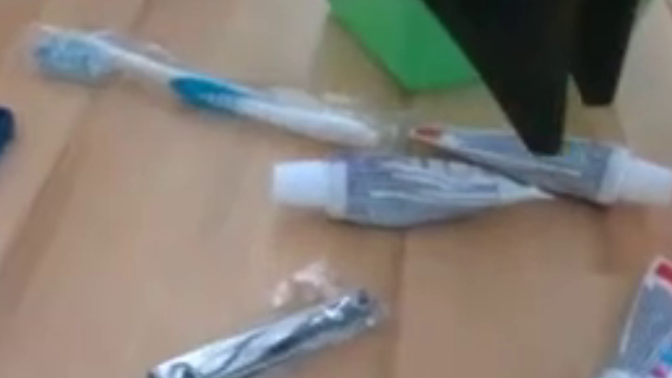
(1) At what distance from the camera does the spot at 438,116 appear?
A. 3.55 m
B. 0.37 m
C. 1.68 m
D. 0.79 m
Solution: B. 0.37 m
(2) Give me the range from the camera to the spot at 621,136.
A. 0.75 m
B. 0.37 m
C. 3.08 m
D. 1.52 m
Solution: B. 0.37 m
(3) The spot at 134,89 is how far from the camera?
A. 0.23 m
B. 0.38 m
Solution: B. 0.38 m
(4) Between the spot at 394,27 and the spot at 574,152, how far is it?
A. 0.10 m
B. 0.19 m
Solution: A. 0.10 m
